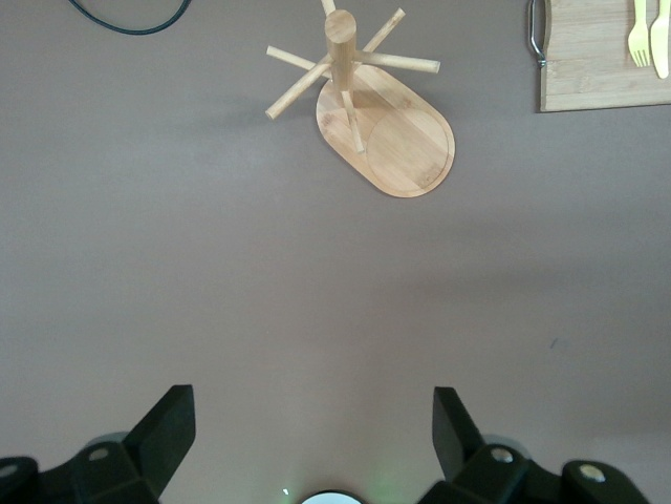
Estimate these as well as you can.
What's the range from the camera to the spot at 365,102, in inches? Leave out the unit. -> 22.9
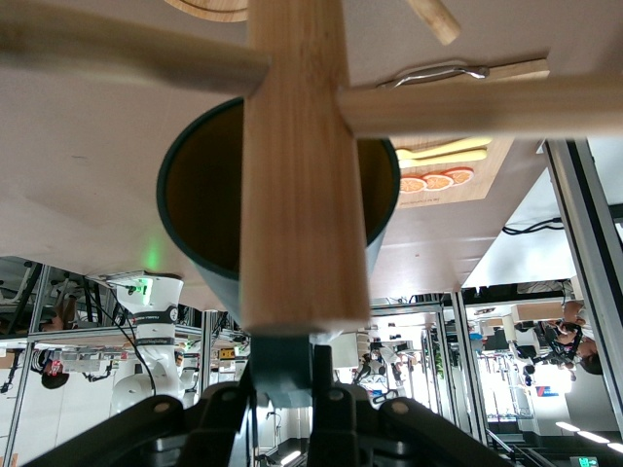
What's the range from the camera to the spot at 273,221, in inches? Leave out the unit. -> 2.9
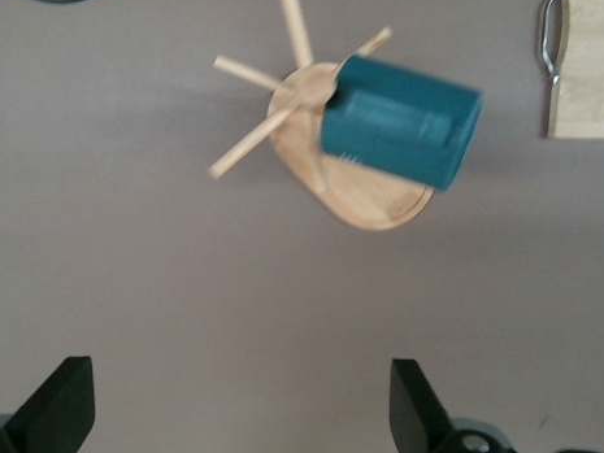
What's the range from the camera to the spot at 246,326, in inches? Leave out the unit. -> 25.0
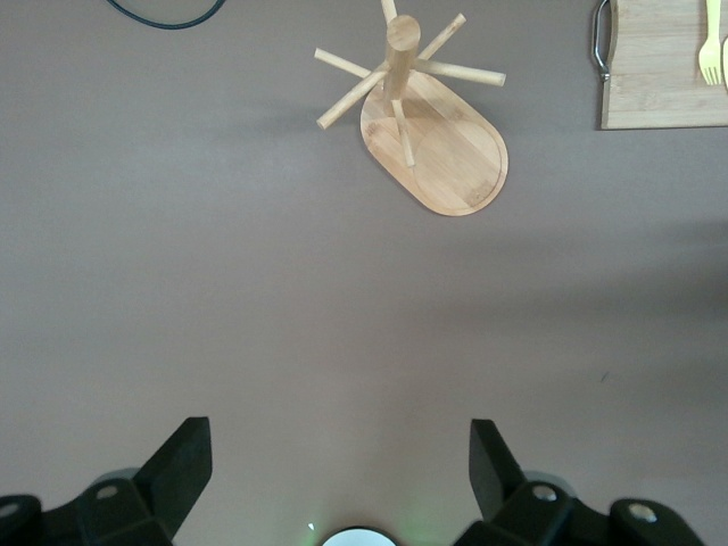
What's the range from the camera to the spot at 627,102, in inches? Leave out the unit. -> 22.5
